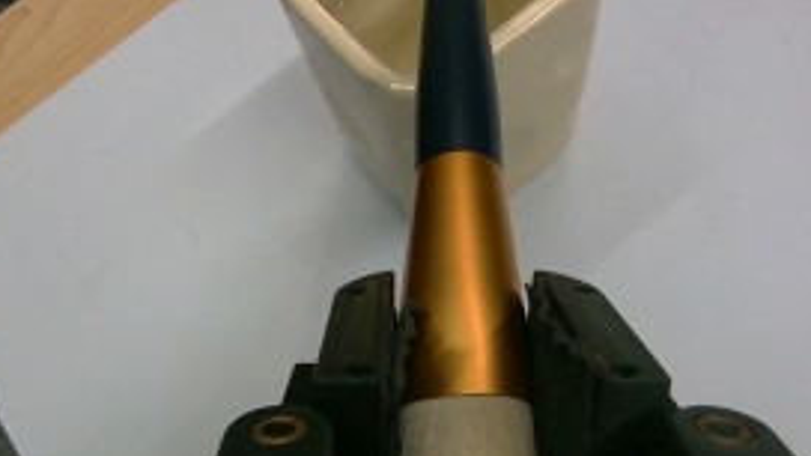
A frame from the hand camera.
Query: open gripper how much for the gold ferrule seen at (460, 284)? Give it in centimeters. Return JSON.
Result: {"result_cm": 1.8}
